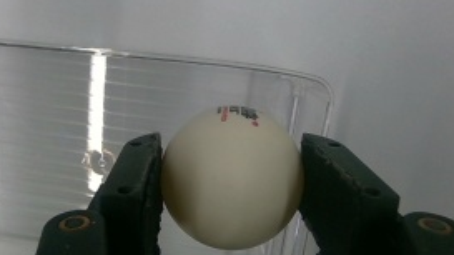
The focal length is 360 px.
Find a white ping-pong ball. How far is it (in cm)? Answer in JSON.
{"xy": [231, 165], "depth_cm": 7.5}
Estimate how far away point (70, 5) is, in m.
0.237
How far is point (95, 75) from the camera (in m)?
0.247
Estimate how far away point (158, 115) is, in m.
0.251
